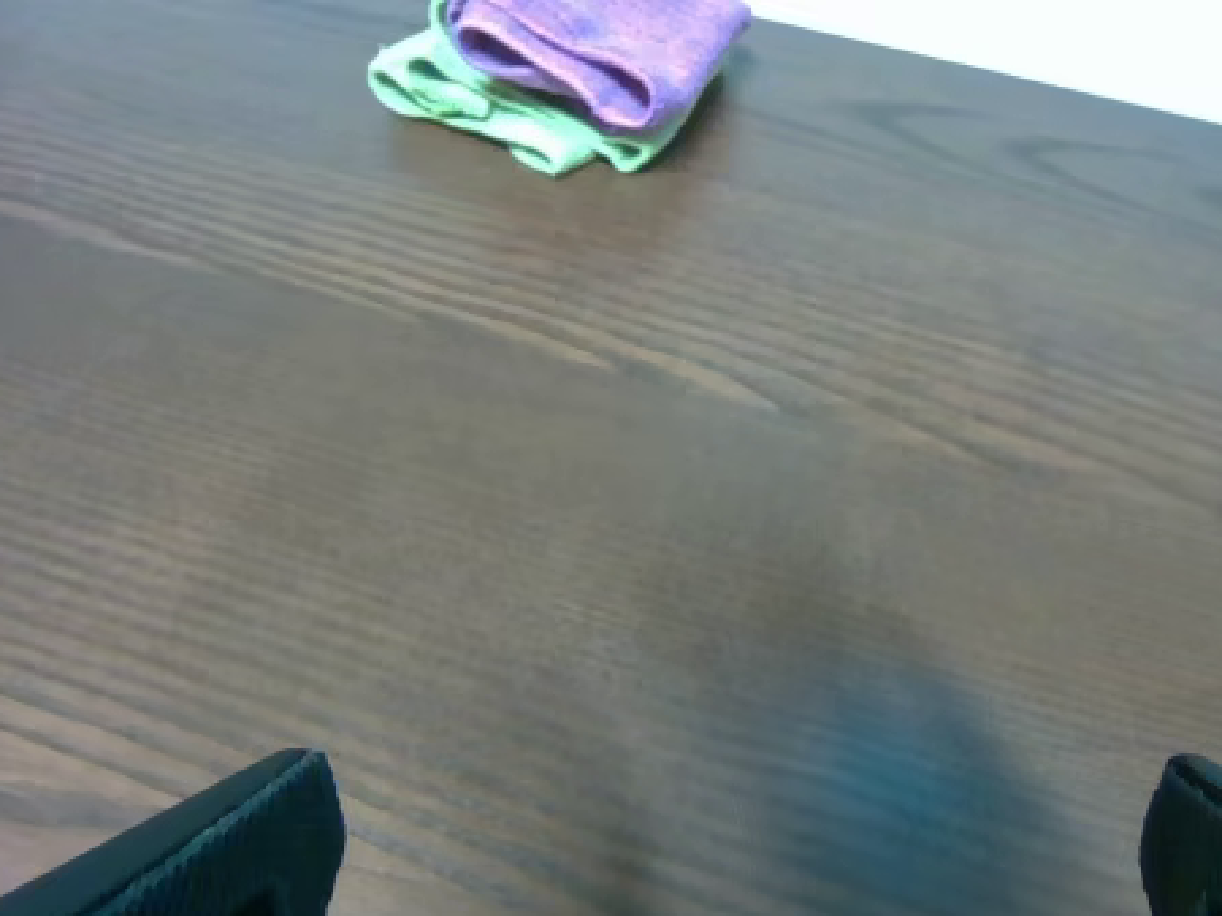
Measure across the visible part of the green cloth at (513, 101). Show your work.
Physical size ≈ 12.7 cm
Endpoints: (394, 45), (647, 164)
Apparent size = sqrt((647 - 394)^2 + (164 - 45)^2) = 280 px
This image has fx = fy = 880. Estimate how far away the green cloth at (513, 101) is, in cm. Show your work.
Distance from the camera = focal length * physical size / apparent size = 880 * 12.7 / 280 = 39.9 cm
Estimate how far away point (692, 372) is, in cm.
32.3
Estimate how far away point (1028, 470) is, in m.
0.31
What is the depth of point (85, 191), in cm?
34.6
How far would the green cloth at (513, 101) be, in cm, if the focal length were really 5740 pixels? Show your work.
Distance from the camera = focal length * physical size / apparent size = 5740 * 12.7 / 280 = 260.4 cm
